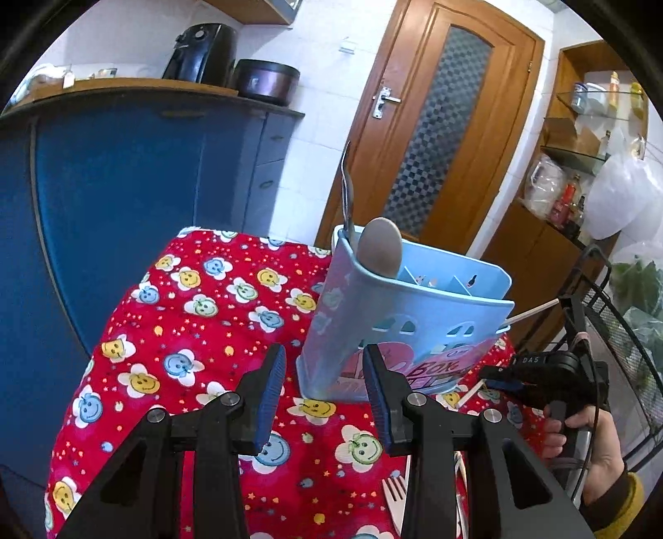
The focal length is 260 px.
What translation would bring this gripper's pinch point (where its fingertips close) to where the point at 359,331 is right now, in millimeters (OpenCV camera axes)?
(20, -6, 25)

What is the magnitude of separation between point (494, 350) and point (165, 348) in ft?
1.479

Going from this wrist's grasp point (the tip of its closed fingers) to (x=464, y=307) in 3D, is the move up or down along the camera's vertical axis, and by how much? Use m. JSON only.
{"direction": "up", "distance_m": 0.020}

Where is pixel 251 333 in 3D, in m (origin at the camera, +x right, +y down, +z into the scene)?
(-0.077, 0.050, 0.250)

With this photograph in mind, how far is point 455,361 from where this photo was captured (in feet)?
0.643

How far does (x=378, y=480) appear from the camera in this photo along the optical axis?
0.155 meters

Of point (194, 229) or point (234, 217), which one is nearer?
point (194, 229)

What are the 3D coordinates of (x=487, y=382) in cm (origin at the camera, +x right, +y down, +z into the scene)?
(20.6, 12.6, 26.2)

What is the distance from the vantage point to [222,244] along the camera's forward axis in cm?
35.5

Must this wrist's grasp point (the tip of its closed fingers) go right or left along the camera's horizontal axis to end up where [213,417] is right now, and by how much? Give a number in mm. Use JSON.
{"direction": "left", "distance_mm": 37}

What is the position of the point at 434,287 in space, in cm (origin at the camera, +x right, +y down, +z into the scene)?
(10.2, 0.3, 22.7)

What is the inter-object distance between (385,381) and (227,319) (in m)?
0.209

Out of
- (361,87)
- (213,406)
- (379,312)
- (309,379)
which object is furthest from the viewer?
(361,87)

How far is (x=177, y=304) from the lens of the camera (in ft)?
0.822

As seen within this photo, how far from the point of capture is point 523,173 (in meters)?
0.960

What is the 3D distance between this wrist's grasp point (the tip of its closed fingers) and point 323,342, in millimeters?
47

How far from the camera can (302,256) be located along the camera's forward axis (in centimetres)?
37.9

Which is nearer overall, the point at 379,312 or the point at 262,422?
the point at 262,422

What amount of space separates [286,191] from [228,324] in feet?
4.193

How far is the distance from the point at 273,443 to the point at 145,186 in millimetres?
545

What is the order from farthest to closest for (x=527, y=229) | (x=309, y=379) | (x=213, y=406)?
1. (x=527, y=229)
2. (x=309, y=379)
3. (x=213, y=406)

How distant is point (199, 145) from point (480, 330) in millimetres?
708

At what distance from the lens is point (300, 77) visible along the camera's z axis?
1.015 meters

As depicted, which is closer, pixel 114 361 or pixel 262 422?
pixel 262 422

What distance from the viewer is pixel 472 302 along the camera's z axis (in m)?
0.151

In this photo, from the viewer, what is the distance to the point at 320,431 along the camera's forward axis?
0.171 metres

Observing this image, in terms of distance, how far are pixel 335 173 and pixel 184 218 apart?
2.919 ft
